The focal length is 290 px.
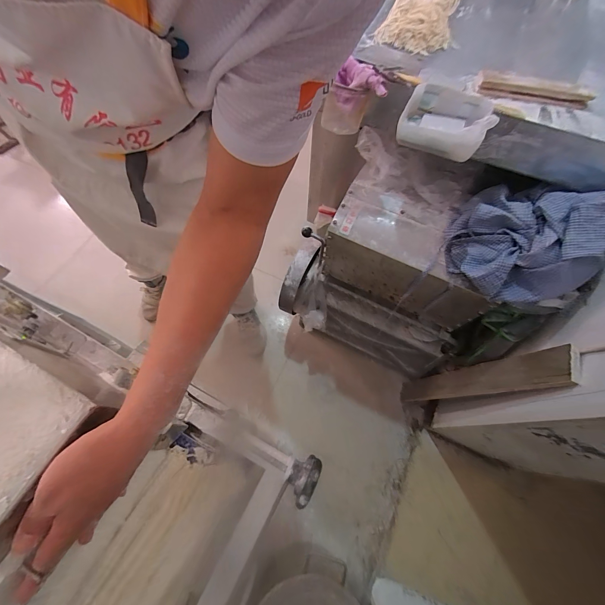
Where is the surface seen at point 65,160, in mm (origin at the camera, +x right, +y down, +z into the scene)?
(-429, -256, 523)

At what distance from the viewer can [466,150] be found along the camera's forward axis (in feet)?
1.751

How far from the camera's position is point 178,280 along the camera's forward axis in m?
0.311

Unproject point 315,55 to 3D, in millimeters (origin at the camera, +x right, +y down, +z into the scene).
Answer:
(9, -171, 200)

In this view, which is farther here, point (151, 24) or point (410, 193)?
point (410, 193)

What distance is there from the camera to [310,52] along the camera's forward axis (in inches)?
7.83

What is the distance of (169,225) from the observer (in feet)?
2.006

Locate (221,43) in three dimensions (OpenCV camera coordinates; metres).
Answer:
(-0.056, -0.179, 0.200)

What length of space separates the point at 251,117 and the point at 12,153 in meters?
2.667

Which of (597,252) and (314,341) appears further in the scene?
(314,341)

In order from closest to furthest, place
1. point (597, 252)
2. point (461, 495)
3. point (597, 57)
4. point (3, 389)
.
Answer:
1. point (3, 389)
2. point (597, 252)
3. point (597, 57)
4. point (461, 495)

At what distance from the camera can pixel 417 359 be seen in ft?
3.520

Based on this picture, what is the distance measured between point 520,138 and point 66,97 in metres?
0.718

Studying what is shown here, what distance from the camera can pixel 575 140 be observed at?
0.557 m

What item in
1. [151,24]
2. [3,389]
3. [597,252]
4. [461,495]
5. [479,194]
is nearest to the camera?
[151,24]

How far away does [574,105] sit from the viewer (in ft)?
2.247

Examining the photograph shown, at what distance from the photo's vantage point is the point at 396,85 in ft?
2.306

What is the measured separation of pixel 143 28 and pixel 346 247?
23.72 inches

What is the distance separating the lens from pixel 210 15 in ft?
0.602

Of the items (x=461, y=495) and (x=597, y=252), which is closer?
(x=597, y=252)

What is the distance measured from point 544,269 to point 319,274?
1.910 ft

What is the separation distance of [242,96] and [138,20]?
2.83 inches

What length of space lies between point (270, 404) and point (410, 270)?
828mm
